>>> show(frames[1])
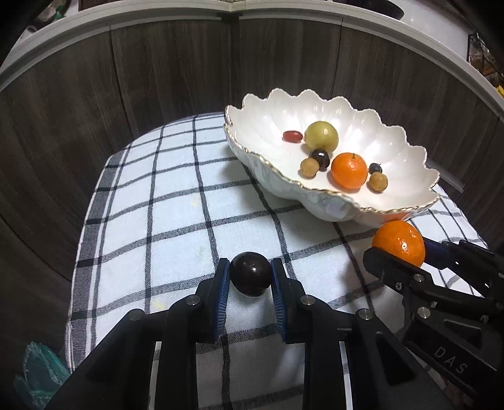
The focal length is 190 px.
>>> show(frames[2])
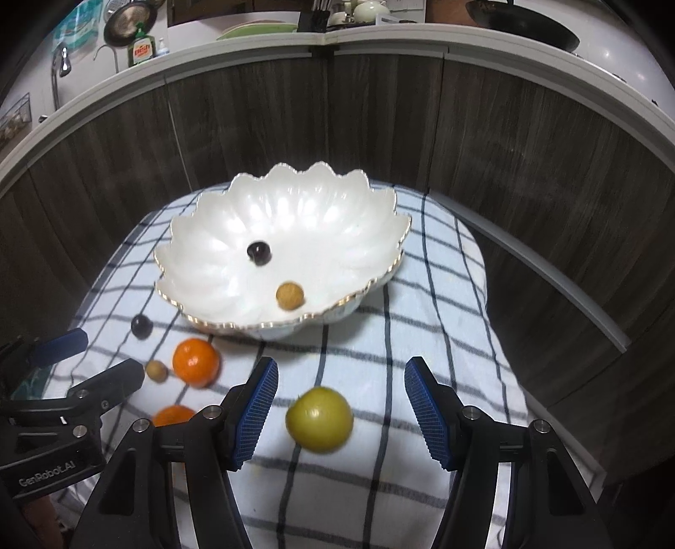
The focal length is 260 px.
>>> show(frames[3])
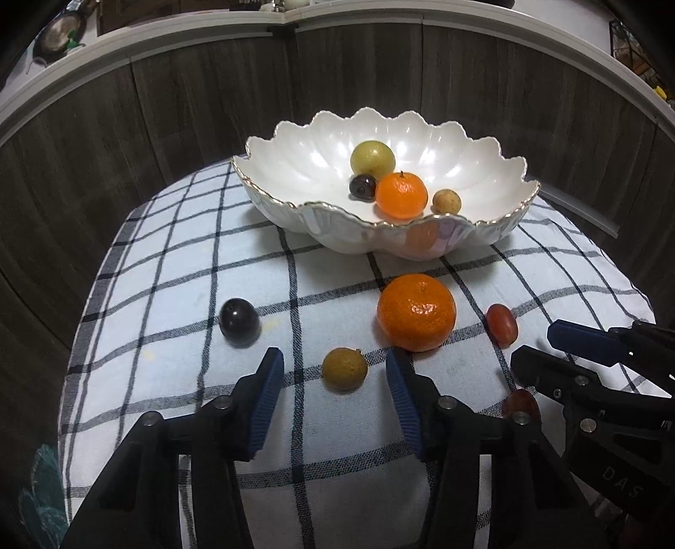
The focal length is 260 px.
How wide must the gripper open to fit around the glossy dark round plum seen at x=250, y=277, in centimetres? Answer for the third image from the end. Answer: 2.7
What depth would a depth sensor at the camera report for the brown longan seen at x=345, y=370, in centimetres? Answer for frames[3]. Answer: 12.0
